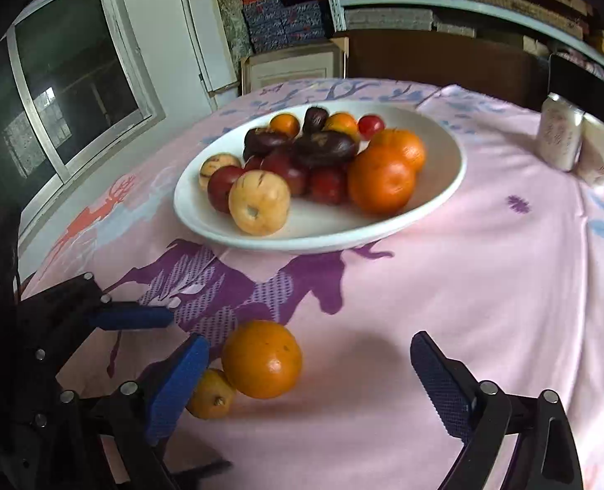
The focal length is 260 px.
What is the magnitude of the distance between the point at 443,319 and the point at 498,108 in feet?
1.458

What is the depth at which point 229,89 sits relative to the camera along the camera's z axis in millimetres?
1277

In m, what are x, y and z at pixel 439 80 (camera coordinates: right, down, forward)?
(0.539, -0.679, 0.759)

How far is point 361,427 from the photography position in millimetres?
92

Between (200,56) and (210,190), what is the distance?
1401 mm

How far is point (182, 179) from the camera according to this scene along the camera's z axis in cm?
21.9

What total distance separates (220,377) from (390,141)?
0.607 ft

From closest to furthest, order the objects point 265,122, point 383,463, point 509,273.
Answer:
point 383,463 → point 509,273 → point 265,122

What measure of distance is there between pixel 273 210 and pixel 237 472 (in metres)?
0.155

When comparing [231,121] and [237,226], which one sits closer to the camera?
[237,226]

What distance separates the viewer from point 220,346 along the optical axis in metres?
0.136

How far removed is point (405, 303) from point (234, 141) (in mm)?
256

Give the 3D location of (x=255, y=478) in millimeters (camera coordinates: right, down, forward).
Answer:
(-24, 109, 81)

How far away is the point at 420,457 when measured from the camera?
0.074m

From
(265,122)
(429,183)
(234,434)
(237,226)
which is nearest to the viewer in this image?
(234,434)

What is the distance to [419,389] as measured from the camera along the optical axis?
0.098 meters

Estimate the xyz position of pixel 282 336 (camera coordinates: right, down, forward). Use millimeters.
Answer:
(-9, 41, 109)

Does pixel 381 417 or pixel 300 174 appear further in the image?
pixel 300 174

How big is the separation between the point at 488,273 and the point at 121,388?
19.4 cm

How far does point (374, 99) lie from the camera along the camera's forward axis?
1.226 feet

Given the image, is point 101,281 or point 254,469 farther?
point 101,281

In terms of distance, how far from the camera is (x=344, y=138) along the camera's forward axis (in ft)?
0.511

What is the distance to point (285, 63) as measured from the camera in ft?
3.467
